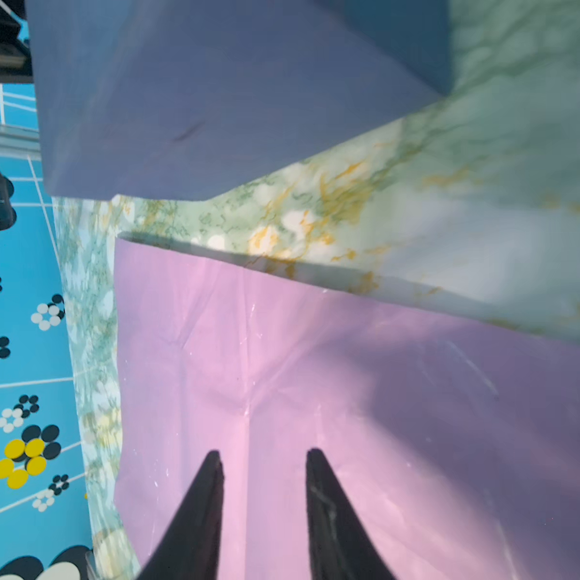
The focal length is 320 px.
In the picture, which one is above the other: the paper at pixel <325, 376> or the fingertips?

the paper at pixel <325, 376>

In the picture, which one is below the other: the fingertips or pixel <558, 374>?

the fingertips

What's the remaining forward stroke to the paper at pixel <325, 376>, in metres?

0.034

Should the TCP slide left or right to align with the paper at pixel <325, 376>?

right

